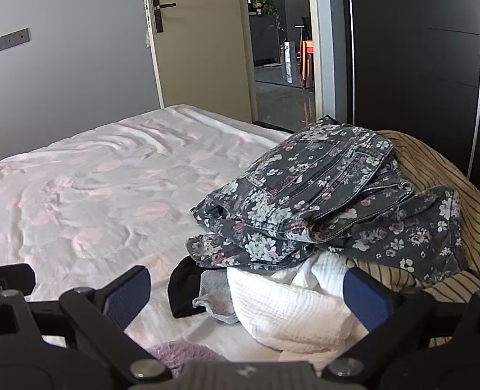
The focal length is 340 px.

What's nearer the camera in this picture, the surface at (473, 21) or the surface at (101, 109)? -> the surface at (473, 21)
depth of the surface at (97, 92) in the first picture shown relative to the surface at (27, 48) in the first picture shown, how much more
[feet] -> 1.0 ft
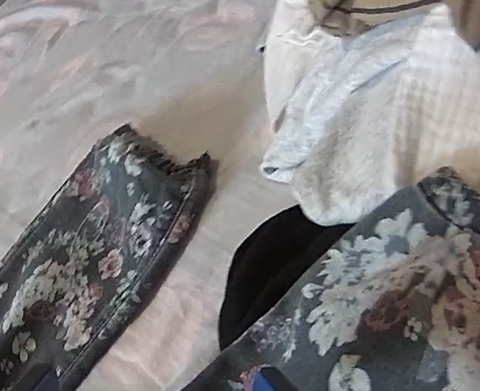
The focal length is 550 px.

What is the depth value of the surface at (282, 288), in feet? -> 0.8 ft
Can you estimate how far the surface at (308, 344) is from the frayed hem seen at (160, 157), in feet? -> 0.6 ft
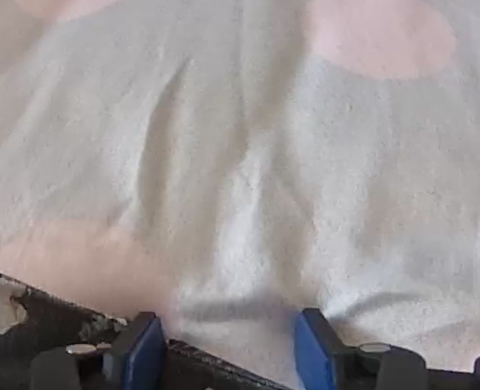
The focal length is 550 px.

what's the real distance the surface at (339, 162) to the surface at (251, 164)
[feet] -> 0.1 ft
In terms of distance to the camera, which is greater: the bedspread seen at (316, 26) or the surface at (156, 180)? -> the bedspread seen at (316, 26)
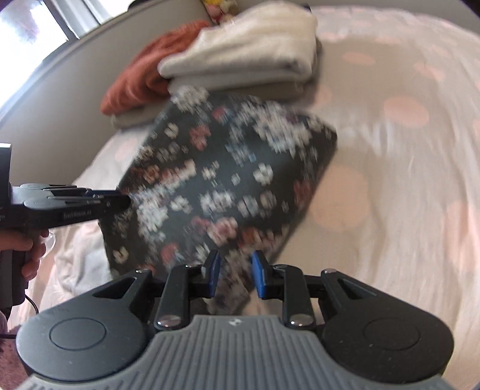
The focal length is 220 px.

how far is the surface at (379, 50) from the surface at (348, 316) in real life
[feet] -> 1.7 ft
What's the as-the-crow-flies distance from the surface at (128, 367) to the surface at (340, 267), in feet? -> 0.6 ft
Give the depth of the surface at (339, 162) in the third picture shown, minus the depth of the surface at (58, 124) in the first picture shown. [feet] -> -4.9 ft
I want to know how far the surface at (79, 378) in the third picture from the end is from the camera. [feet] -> 0.9 ft
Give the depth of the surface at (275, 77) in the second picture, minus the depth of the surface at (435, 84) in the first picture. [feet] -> -3.6 ft
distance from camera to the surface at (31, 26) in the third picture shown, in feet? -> 0.8 ft
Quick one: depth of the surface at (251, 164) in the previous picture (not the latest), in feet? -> 0.6 ft
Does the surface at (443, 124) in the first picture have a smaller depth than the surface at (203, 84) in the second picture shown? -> no
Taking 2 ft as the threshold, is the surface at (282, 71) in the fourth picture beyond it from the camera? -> no
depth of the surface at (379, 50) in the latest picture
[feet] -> 1.1 ft
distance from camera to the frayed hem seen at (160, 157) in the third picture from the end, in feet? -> 1.2 ft
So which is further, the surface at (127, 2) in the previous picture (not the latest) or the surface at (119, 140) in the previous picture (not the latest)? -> the surface at (127, 2) in the previous picture (not the latest)
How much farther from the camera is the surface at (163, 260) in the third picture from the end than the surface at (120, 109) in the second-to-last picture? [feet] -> 0.4 ft
